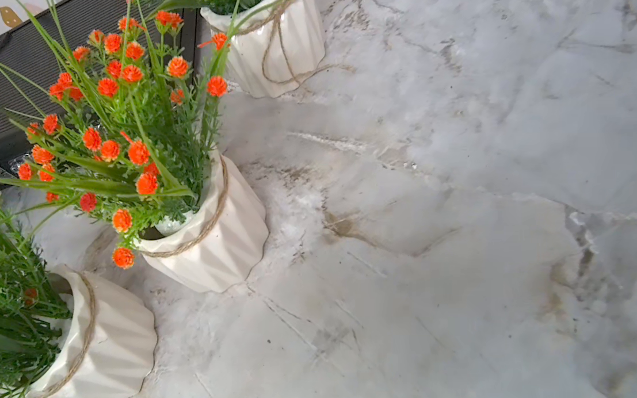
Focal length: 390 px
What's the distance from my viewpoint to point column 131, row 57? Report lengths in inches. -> Approx. 7.2 in
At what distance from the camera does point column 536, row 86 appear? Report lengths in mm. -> Approx. 303 mm
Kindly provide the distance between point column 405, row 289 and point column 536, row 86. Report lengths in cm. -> Approx. 15.7 cm
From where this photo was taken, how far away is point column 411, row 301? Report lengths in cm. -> Approx. 25.4 cm
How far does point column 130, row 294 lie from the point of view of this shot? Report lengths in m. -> Approx. 0.280 m
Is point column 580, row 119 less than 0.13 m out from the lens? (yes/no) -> No
